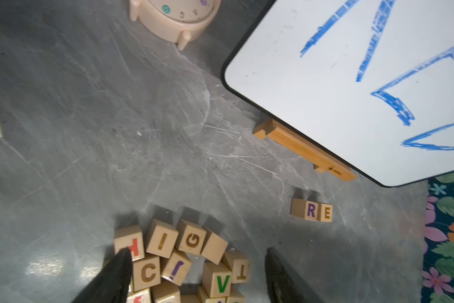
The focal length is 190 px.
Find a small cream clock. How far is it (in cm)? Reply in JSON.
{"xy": [174, 5], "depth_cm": 24.2}
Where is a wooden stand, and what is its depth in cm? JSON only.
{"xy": [270, 129], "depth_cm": 26.8}
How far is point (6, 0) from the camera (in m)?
0.202
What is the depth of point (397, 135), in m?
0.269
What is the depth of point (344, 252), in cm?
39.5
